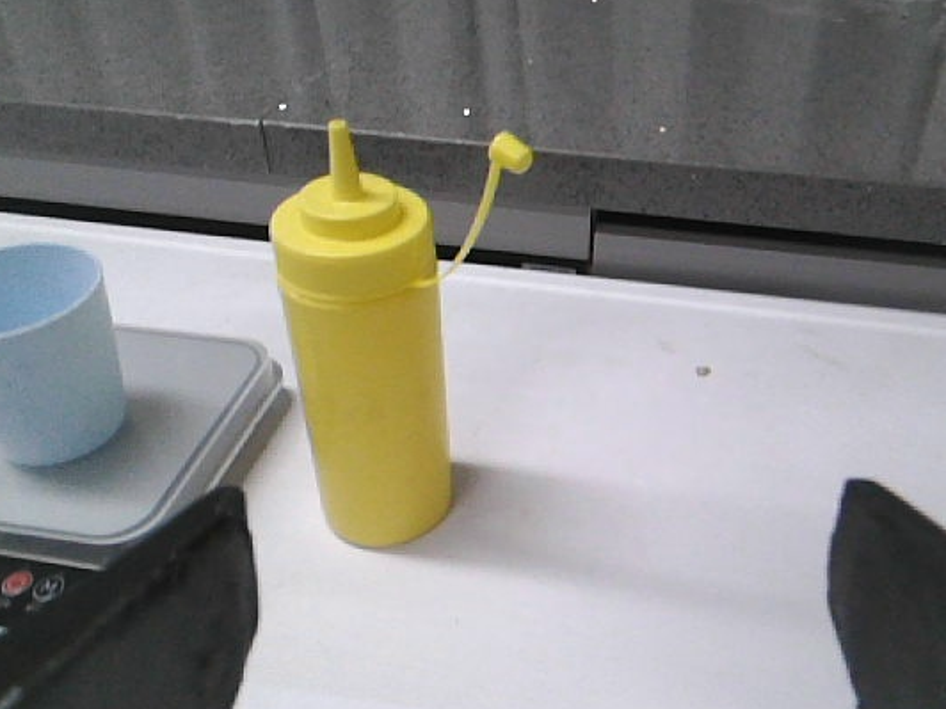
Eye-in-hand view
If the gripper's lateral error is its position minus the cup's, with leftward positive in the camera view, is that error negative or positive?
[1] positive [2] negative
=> [2] negative
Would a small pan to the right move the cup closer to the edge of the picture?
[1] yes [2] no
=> [1] yes
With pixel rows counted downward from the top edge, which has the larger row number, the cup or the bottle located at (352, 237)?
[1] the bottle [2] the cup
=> [2] the cup
